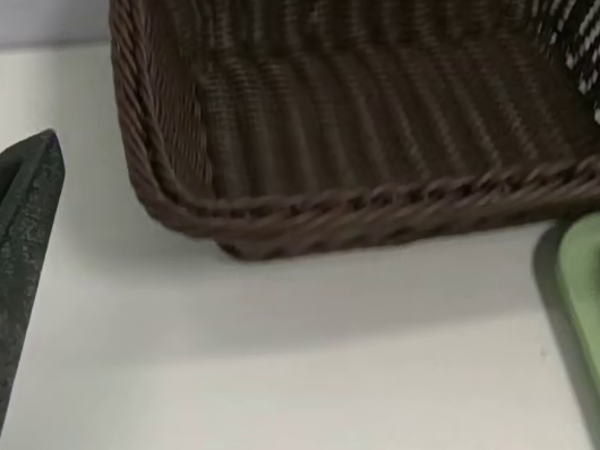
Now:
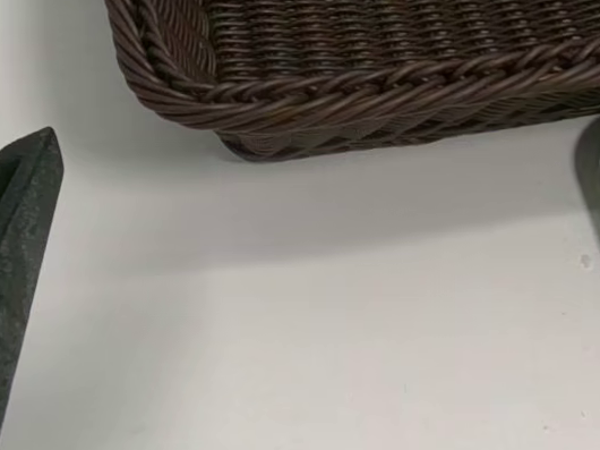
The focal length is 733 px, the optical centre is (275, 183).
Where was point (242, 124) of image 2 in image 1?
[236, 236]
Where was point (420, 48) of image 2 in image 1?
[395, 161]
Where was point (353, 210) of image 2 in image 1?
[334, 308]
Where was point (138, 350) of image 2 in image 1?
[136, 436]
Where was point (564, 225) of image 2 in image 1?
[523, 322]
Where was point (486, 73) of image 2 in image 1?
[446, 193]
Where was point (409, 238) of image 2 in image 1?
[384, 334]
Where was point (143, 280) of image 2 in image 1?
[141, 370]
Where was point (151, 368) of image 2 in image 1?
out of view
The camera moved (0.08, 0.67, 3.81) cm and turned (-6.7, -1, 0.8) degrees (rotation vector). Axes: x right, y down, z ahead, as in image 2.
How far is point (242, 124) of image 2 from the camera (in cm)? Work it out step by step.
In image 1: (236, 236)
Lens distortion: small
Corrected for the turn = (236, 236) rotated by (6.7, 1, -0.8) degrees = (249, 151)
Disparity in y = 151 - 124 = 27 px
Pixels from centre = 151 - 183 = -32 px
Depth = (focal length * move down - pixels from centre * move ahead) / disparity = (733 * 0.67 - (-32) * 3.81) / 27 = (491.11 - (-121.92)) / 27 = 613.03 / 27 = 22.7 cm
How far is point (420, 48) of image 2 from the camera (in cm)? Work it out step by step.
In image 1: (395, 161)
Lens distortion: small
Corrected for the turn = (395, 161) rotated by (6.7, 1, -0.8) degrees = (409, 73)
Disparity in y = 73 - 48 = 25 px
Pixels from centre = 73 - 183 = -110 px
Depth = (focal length * move down - pixels from centre * move ahead) / disparity = (733 * 0.67 - (-110) * 3.81) / 25 = (491.11 - (-419.1)) / 25 = 910.21 / 25 = 36.4 cm
